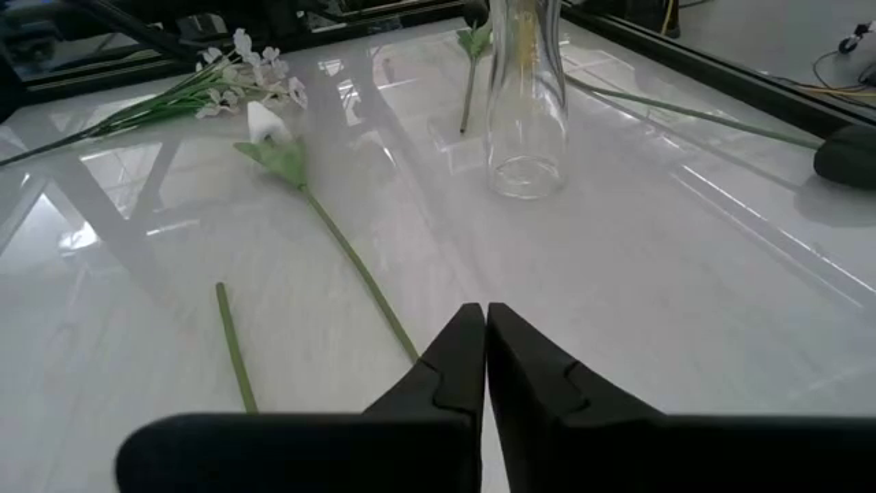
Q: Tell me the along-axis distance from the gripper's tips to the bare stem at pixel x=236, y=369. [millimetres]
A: 90 millimetres from the fingertips.
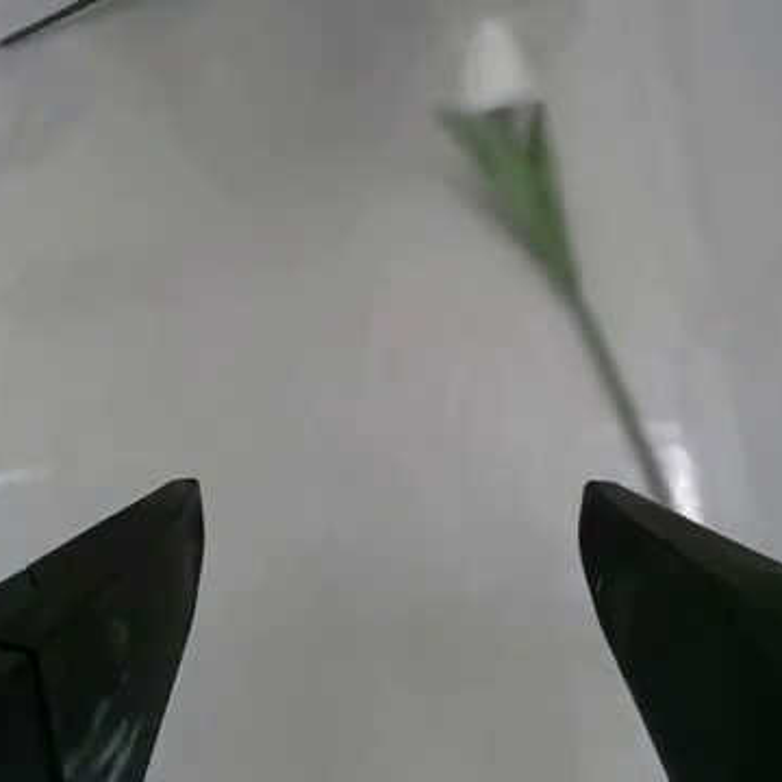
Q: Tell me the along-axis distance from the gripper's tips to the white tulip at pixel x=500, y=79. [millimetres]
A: 252 millimetres from the fingertips.
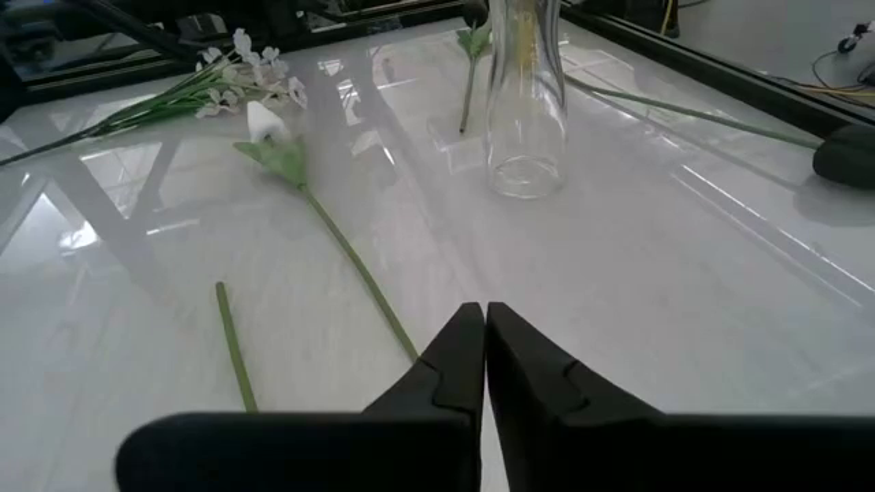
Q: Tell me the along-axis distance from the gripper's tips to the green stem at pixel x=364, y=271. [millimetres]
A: 149 millimetres from the fingertips.
